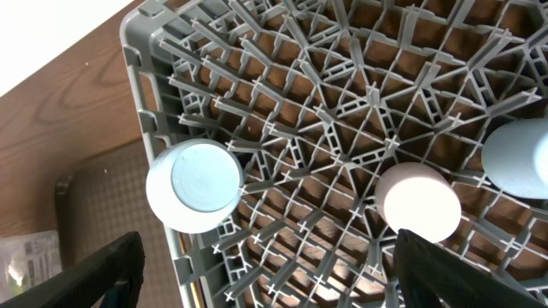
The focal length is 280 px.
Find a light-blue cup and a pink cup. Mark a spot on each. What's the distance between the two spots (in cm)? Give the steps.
Light-blue cup: pixel (522, 158), depth ≈ 21.4 cm
Pink cup: pixel (420, 205), depth ≈ 22.8 cm
Gap across the image ≈ 8.2 cm
Depth gap = 22.8 - 21.4 = 1.4 cm
Straight-line distance = √(gap across the image² + depth gap²) = √(8.2² + 1.4²) = 8.3 cm
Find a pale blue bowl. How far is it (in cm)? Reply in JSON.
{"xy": [193, 186], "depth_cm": 31.5}
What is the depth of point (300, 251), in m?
0.363
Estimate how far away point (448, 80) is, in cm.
30.7
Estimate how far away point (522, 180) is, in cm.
22.2
